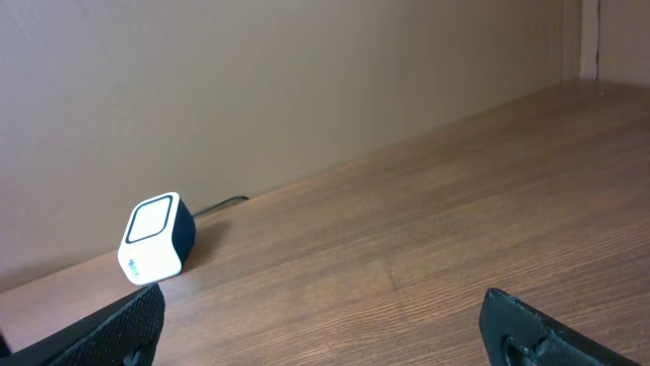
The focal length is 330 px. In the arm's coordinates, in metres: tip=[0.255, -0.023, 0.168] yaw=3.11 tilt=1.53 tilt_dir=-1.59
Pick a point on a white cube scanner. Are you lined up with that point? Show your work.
White cube scanner: pixel (156, 244)
Going straight down, the gripper lands: below the picture
Error right in the picture ~ -0.296 m
Error up in the picture ~ 0.306 m
Picture right, in the arm's axes = (cos(yaw), sin(yaw)) = (cos(3.11), sin(3.11)) = (-1.000, 0.032)
Picture up, in the arm's axes = (-sin(yaw), cos(yaw)) = (-0.032, -1.000)
Move = error right * picture right + error up * picture up = -0.296 * (-1.000, 0.032) + 0.306 * (-0.032, -1.000) = (0.286, -0.315) m
Target = tip + move = (0.255, -0.023) + (0.286, -0.315) = (0.541, -0.338) m
Distance to move = sqrt(0.286**2 + (-0.315)**2) = 0.425 m
Lined up (within 0.02 m)? 0.425 >= 0.02, so no
